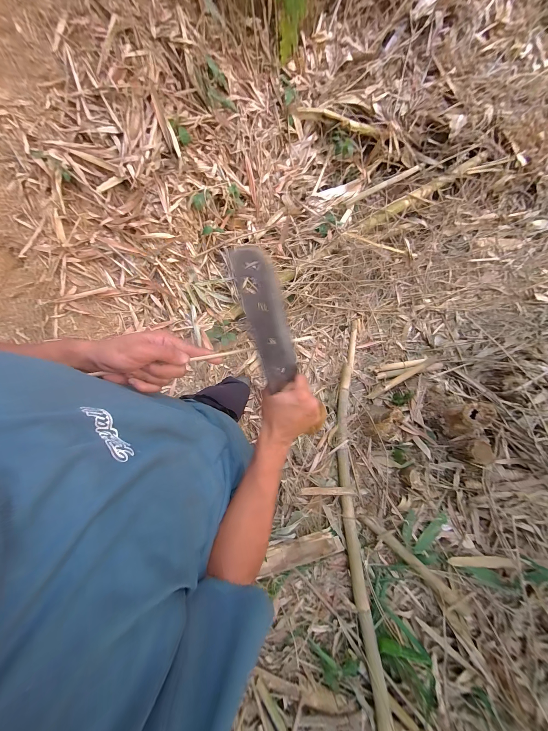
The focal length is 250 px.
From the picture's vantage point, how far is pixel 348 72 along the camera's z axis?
168.8 centimetres

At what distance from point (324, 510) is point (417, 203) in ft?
7.038

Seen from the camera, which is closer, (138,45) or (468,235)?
(138,45)

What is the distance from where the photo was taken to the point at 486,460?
46.86 inches

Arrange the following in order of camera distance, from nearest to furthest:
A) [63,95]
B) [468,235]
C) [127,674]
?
[127,674]
[63,95]
[468,235]

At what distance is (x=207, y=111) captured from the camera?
1273 mm

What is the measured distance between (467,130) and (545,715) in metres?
3.393

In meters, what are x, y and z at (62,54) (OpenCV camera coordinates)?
(-0.842, -1.236, 0.988)

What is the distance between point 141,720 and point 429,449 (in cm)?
152.9

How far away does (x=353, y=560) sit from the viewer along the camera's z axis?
3.982 ft

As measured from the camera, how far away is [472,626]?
3.800 ft

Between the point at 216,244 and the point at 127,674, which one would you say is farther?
the point at 216,244

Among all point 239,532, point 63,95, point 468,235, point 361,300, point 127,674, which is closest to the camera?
point 127,674

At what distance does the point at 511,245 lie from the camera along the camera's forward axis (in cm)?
196.8

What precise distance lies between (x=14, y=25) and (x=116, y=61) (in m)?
0.327

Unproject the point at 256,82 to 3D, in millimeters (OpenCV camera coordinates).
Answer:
(-103, -1626, 1430)

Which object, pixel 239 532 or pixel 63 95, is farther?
pixel 63 95

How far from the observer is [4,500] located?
142 mm

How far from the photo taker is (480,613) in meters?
1.149

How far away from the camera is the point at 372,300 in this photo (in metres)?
1.721

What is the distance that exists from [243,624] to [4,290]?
56.70 inches

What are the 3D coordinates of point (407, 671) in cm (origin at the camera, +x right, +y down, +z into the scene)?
(63.6, 145.4, 118.1)

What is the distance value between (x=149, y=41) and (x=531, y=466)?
2677 millimetres
